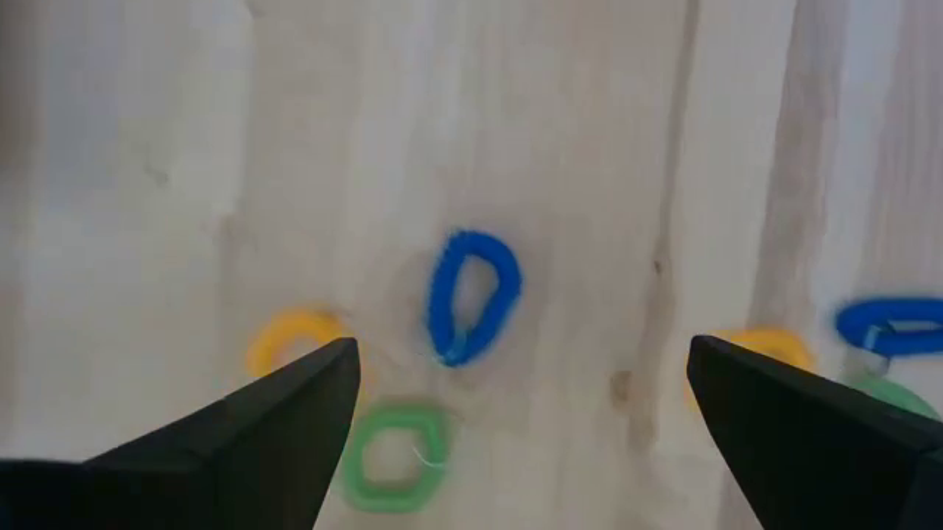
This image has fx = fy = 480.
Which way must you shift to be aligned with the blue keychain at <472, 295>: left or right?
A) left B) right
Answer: A
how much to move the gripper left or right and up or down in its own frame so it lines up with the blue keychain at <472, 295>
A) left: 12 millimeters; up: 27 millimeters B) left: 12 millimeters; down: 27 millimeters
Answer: B
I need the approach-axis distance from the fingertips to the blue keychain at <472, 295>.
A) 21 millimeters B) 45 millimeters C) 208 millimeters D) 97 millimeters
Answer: D
